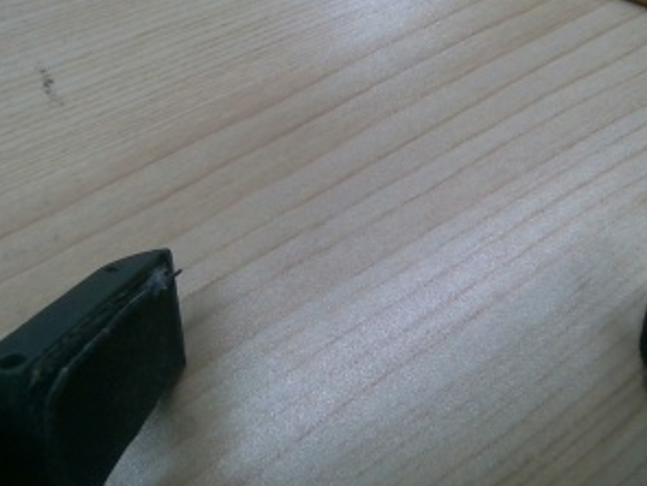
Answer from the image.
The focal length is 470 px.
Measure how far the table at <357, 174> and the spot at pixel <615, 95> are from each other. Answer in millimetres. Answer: 77 millimetres
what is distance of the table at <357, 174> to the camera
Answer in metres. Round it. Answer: 0.12 metres
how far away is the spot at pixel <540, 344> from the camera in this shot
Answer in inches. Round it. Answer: 4 inches
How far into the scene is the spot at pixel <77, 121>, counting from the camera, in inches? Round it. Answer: 5 inches
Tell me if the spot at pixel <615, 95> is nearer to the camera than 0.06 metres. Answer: no
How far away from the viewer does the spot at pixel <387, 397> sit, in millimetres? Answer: 97 millimetres
